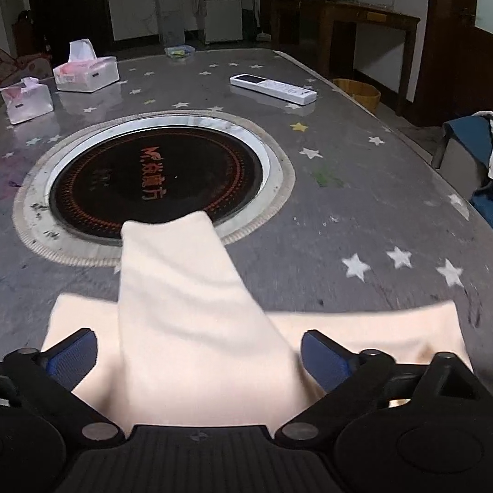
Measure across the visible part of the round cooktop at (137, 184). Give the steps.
Actual span ≈ 23.7 cm
Opposite edges: (49, 203), (259, 160)
Span in pixels = √((259 − 49)² + (203 − 160)²) = 214 px
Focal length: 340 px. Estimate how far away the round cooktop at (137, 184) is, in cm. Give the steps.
Distance = focal length × actual span ÷ span in pixels = 340 × 23.7 ÷ 214 = 37.7 cm
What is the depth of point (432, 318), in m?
0.19
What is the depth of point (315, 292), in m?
0.24
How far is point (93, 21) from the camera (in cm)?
364.0
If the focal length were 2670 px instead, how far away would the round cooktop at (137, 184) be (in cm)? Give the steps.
Distance = focal length × actual span ÷ span in pixels = 2670 × 23.7 ÷ 214 = 295.7 cm
